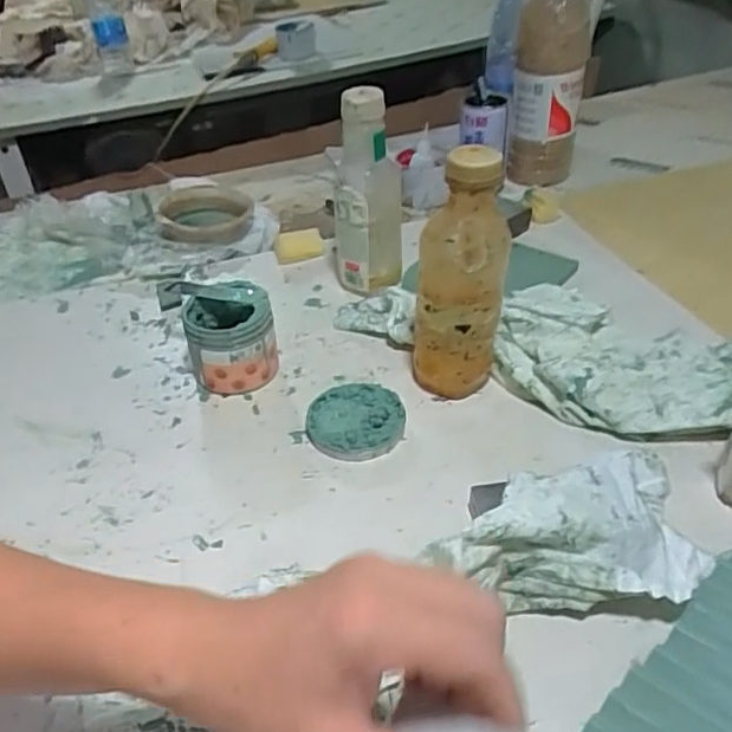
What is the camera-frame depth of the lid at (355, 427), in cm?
59.4
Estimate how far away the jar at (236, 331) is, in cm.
64.5
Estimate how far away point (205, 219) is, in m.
0.876
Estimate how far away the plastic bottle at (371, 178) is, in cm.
69.5
